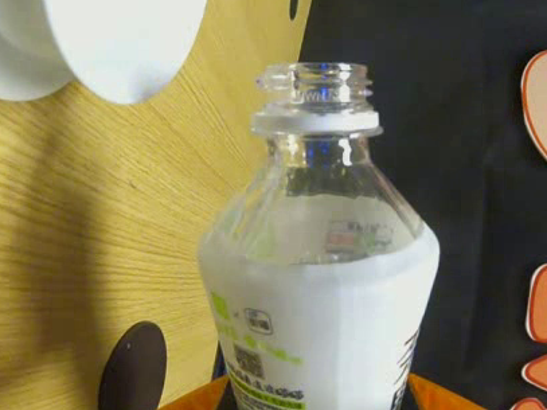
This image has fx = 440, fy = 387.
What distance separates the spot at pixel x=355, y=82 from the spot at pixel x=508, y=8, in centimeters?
about 64.8 cm
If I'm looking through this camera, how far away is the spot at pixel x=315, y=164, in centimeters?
about 9.7 cm
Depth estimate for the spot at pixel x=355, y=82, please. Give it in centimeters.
about 9.4 cm
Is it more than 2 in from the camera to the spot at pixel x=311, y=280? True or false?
true
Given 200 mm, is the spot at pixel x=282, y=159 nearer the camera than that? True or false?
true
